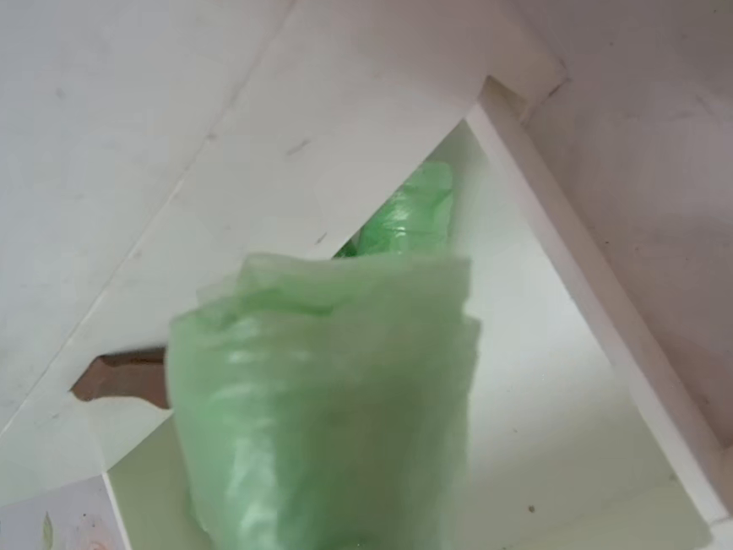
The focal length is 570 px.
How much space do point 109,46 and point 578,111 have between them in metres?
0.18

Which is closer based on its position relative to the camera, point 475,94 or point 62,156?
point 62,156

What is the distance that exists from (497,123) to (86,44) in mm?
121

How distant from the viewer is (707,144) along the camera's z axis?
0.646ft

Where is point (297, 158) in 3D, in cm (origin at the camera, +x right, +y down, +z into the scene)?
(-1.6, -2.5, 13.2)

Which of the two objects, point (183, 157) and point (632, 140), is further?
point (632, 140)

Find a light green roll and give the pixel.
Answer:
[330, 443]

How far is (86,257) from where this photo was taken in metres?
0.12

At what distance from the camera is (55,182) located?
0.321 feet

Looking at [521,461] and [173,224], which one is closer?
[173,224]

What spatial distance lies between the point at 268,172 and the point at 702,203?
15.2 centimetres

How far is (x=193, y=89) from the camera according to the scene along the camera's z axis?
0.10 meters

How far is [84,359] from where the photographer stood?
0.16m

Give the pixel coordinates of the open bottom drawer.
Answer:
[643, 362]

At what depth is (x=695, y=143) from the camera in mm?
199

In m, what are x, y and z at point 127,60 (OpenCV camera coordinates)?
(-0.037, -0.031, 0.087)

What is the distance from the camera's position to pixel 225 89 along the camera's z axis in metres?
0.10

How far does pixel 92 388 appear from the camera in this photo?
0.16 m

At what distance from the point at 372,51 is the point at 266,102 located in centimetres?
2.5
